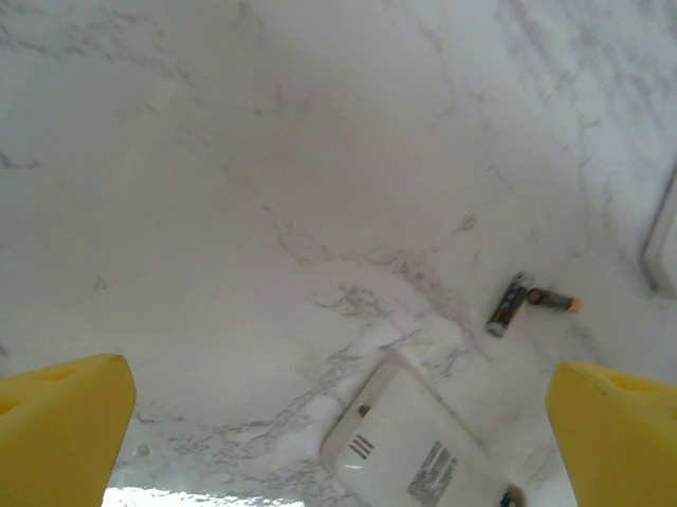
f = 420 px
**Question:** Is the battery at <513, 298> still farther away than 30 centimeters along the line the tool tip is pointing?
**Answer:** No

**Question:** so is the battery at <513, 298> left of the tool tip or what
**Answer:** No

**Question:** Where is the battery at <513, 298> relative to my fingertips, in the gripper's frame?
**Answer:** 9.6 centimeters to the right, 6.4 centimeters down and 12.2 centimeters forward

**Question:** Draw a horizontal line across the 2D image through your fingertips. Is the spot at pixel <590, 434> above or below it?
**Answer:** Below

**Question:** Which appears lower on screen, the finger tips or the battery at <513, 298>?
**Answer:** The finger tips

